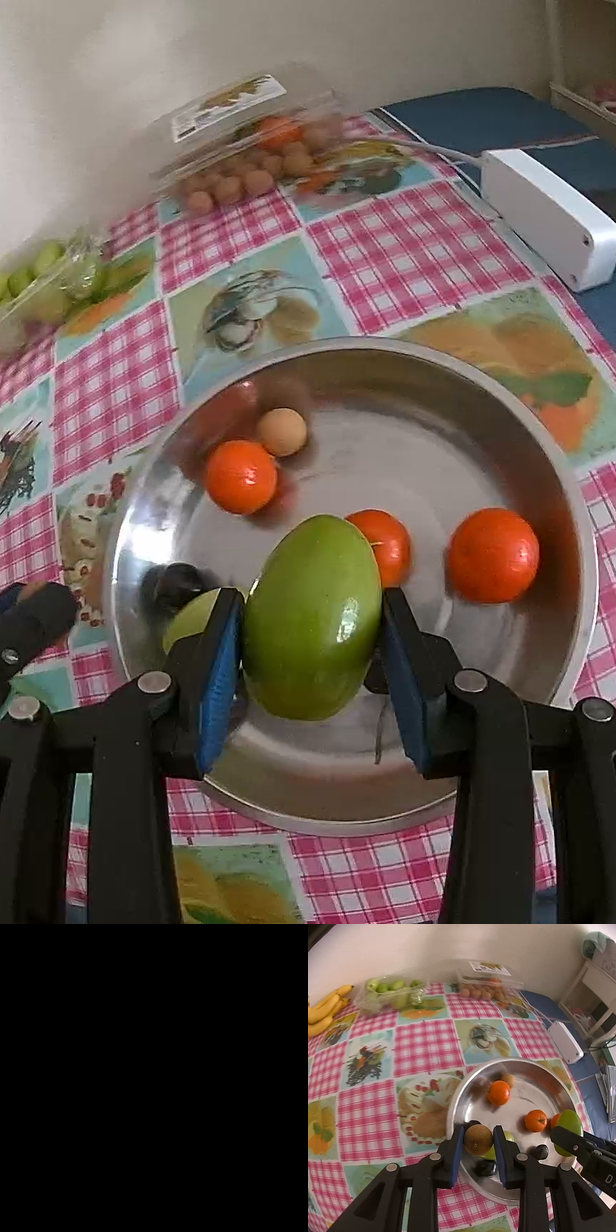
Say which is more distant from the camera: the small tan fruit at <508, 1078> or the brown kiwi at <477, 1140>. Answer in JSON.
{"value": "small tan fruit"}
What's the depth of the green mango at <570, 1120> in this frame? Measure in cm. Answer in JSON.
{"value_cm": 12.3}
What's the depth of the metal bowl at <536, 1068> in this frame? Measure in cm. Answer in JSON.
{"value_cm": 23.5}
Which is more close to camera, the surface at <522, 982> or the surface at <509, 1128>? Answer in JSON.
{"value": "surface at <509, 1128>"}
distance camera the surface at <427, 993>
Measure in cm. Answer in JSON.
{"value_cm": 35.1}
